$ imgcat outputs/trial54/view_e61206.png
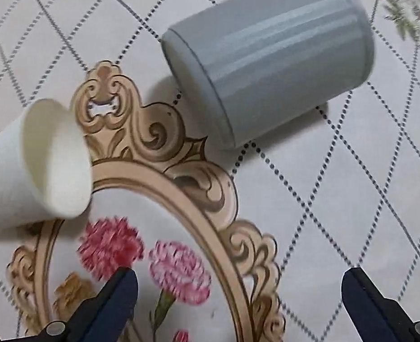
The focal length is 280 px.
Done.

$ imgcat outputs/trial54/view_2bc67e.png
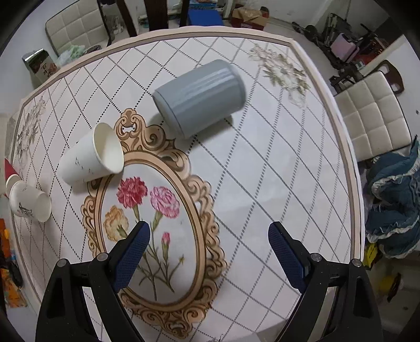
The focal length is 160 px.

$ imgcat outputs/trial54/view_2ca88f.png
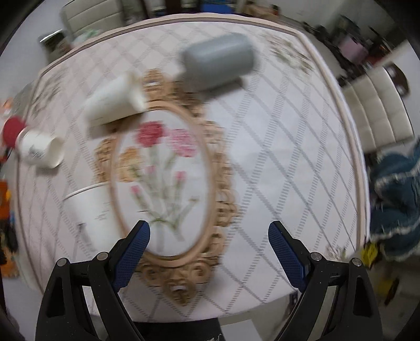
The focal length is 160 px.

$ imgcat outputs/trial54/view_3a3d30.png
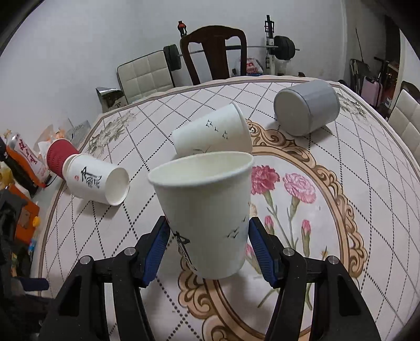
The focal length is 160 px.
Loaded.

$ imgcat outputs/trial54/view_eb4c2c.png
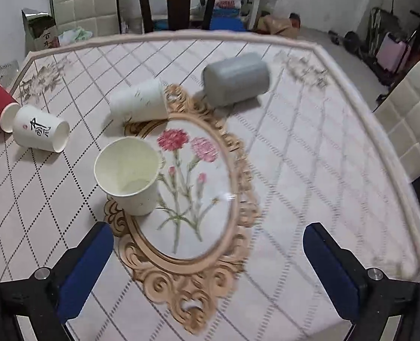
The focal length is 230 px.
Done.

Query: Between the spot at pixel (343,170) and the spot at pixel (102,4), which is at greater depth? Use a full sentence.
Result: Of the spot at pixel (343,170) and the spot at pixel (102,4), the camera is farther from the spot at pixel (102,4).
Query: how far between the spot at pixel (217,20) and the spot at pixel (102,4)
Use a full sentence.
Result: The spot at pixel (217,20) and the spot at pixel (102,4) sit about 0.940 metres from each other.
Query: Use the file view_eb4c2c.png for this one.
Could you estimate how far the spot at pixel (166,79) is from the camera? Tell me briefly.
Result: The spot at pixel (166,79) sits 0.428 metres from the camera.
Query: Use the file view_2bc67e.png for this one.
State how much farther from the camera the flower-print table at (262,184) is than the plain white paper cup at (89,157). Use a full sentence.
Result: The depth of the flower-print table at (262,184) exceeds that of the plain white paper cup at (89,157) by 0.084 metres.
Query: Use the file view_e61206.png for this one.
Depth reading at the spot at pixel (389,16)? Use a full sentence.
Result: The z-distance from the camera to the spot at pixel (389,16) is 0.205 metres.
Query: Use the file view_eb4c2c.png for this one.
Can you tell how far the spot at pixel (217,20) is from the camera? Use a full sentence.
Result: From where the picture was taken, the spot at pixel (217,20) is about 1.538 metres away.
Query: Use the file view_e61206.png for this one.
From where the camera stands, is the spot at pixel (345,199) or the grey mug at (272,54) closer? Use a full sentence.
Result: The nearer to the camera, of the spot at pixel (345,199) and the grey mug at (272,54), is the grey mug at (272,54).
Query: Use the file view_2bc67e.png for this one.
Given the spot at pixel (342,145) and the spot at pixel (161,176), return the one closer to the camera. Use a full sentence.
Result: Of the spot at pixel (161,176) and the spot at pixel (342,145), the one nearer the lens is the spot at pixel (161,176).
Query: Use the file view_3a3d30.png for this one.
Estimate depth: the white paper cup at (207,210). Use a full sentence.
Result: Measured from the camera, the white paper cup at (207,210) is 0.078 metres away.
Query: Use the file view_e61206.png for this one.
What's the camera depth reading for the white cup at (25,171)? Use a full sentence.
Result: Measured from the camera, the white cup at (25,171) is 0.112 metres away.
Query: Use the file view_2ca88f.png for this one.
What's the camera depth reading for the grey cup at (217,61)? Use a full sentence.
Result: Measured from the camera, the grey cup at (217,61) is 0.174 metres away.
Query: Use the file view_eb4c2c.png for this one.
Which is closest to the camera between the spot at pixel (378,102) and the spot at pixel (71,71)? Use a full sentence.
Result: Out of the spot at pixel (378,102) and the spot at pixel (71,71), closest to the camera is the spot at pixel (71,71).
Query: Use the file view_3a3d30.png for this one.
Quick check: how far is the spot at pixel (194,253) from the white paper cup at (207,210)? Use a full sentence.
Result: The distance from the spot at pixel (194,253) to the white paper cup at (207,210) is 0.040 metres.
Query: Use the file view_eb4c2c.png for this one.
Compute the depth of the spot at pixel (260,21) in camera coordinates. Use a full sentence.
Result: Looking through the camera, the spot at pixel (260,21) is about 1.727 metres away.
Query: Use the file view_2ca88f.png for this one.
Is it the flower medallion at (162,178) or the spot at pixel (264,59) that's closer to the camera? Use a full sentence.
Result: Between the flower medallion at (162,178) and the spot at pixel (264,59), the lens is nearest to the flower medallion at (162,178).
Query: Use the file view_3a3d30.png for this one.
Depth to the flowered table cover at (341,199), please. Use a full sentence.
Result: The flowered table cover at (341,199) sits 0.149 metres from the camera.
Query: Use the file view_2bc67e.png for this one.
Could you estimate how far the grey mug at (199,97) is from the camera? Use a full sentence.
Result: The camera is separated from the grey mug at (199,97) by 0.161 metres.
